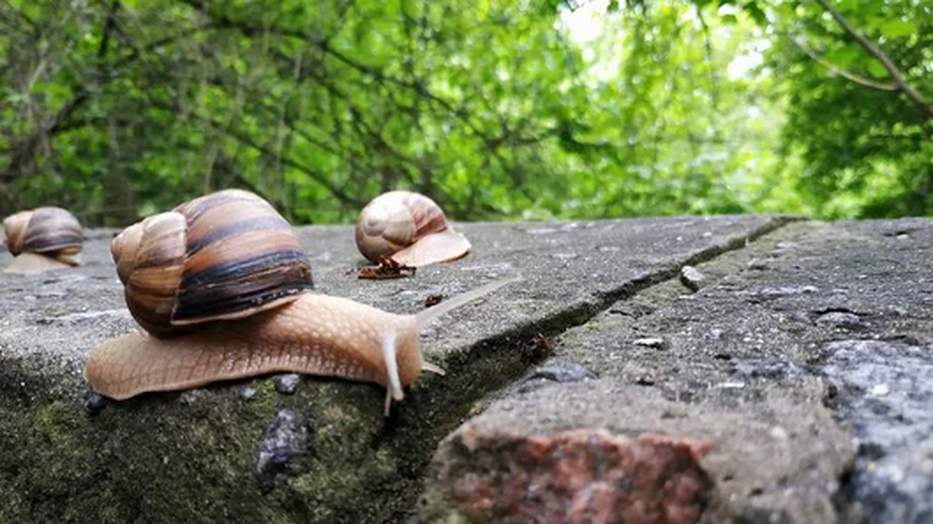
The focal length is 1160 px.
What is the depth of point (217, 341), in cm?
26.4
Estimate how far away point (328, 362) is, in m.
0.250
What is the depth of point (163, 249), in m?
0.272
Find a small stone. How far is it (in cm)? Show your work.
Position in the image: (283, 450)
Opposite edges: (263, 494), (300, 413)
Size in the image = sqrt((300 - 263)**2 + (494 - 413)**2) = 89 px
Physical size ~ 1.8 cm
Depth = focal length * physical size / size in the image = 1160 * 1.8 / 89 = 23.5 cm
